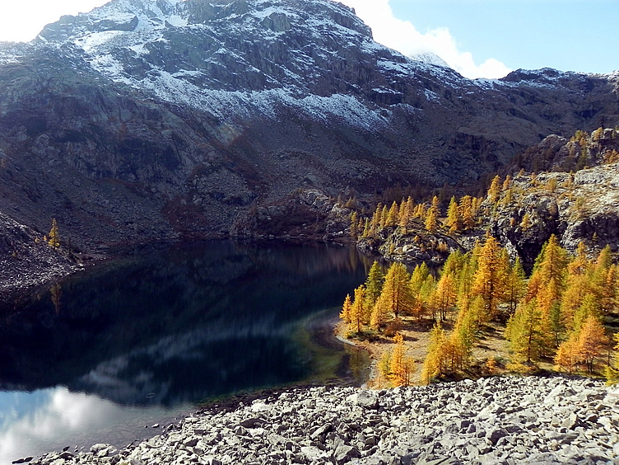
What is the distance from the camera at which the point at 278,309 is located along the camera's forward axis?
256 ft

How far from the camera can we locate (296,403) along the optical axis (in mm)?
36588

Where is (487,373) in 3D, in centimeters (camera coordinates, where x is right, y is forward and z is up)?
(1717, 3993, -1355)

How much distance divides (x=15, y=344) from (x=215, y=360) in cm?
3027

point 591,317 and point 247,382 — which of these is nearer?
point 591,317

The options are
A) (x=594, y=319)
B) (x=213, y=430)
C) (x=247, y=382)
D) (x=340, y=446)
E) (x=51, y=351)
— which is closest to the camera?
(x=340, y=446)

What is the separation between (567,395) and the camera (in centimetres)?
2727

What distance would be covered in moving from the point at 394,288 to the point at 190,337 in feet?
105

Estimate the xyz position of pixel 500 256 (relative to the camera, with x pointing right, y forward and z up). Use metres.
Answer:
(27.63, 60.03, -3.55)

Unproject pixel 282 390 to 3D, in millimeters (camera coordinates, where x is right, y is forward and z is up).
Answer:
(-2797, 43133, -16467)

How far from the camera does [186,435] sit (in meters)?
31.4

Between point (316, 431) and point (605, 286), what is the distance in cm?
4209

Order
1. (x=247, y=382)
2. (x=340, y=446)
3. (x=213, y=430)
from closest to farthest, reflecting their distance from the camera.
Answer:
(x=340, y=446), (x=213, y=430), (x=247, y=382)

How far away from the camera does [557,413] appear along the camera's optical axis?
23.9 m

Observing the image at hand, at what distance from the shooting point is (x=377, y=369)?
47.3 m

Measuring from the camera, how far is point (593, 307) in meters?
43.2

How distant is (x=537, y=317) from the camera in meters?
42.4

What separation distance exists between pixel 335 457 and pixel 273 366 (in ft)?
89.3

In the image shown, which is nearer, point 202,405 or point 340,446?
point 340,446

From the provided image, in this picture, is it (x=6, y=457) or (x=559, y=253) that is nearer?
(x=6, y=457)

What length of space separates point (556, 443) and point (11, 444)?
39.0 m

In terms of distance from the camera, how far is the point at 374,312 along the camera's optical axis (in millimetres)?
60775

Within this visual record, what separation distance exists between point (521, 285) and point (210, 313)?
52150mm
